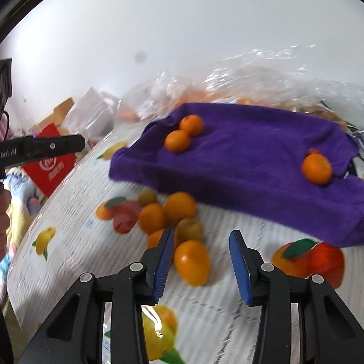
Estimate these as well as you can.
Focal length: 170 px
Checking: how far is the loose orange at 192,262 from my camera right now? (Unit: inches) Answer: 5.1
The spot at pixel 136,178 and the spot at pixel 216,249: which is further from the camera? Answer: spot at pixel 136,178
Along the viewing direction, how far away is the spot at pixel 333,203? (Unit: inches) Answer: 4.5
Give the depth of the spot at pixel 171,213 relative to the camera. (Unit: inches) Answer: 7.0
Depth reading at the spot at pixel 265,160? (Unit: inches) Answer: 8.6
